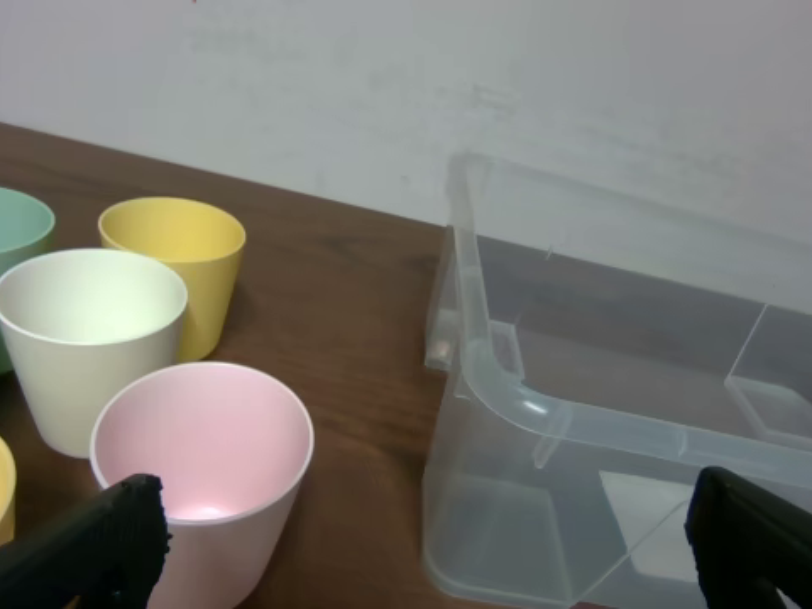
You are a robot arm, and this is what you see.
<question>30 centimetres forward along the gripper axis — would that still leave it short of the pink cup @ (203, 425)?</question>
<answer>No.</answer>
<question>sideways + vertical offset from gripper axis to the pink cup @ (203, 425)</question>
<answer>Left 92 millimetres, down 79 millimetres.</answer>
